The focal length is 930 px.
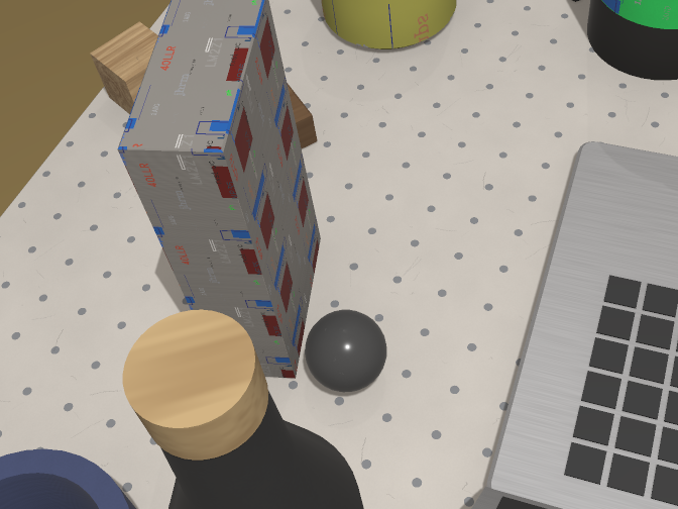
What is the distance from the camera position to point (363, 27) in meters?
0.582

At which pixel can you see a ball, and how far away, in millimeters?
(345, 350), 431 millimeters

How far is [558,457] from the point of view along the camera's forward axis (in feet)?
1.360

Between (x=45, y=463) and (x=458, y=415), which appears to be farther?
(x=458, y=415)

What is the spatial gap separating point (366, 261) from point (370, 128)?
0.098 m

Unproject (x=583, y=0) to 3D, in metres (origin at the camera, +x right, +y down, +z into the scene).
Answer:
(0.162, -0.168, 0.608)

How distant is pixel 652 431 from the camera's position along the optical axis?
0.415 meters

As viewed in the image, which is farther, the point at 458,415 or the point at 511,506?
the point at 458,415

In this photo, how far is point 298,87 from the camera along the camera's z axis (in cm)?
58.9

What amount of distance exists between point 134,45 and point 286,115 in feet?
0.628

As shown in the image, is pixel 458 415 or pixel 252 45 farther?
pixel 458 415

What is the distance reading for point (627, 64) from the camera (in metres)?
0.559

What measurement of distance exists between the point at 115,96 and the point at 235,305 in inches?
9.15

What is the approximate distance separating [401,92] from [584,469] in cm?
26.8

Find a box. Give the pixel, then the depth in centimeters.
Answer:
[227, 172], 33.9 centimeters

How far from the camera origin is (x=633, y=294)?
1.504 ft

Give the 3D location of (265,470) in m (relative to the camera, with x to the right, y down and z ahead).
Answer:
(-0.018, 0.054, 0.232)

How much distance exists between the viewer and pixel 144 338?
215 mm

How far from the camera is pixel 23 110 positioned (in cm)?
187.2
